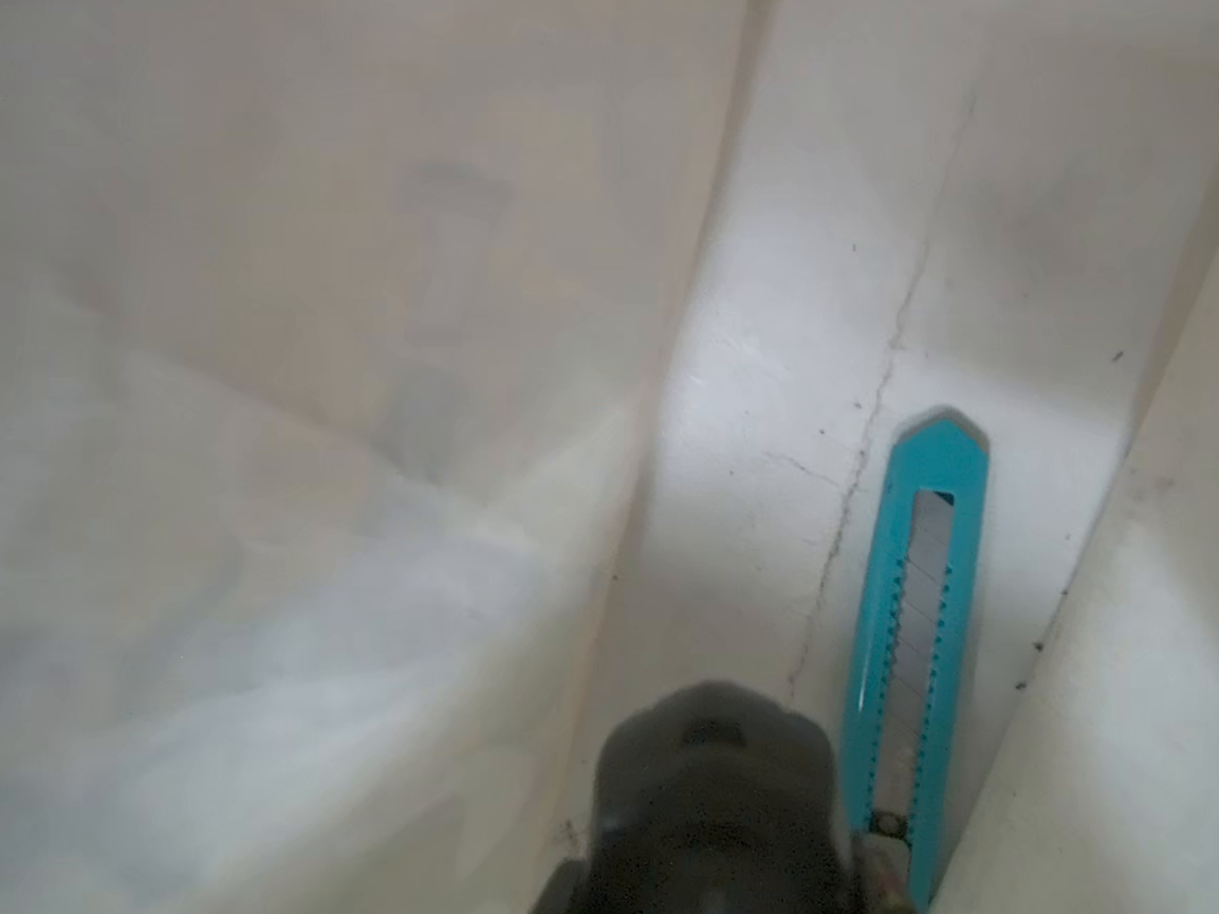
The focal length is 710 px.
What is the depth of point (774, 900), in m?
0.08
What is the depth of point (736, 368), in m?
0.20
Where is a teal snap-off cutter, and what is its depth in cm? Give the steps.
Position in the image: (918, 620)
Edges: (852, 652), (963, 667)
Span in pixels = √((963 - 852)² + (667 - 652)²) = 112 px
Actual span ≈ 2.9 cm
Distance = focal length · actual span / span in pixels = 710 · 2.9 / 112 = 18.4 cm
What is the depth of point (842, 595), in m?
0.20
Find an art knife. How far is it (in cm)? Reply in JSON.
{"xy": [944, 462], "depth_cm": 18.2}
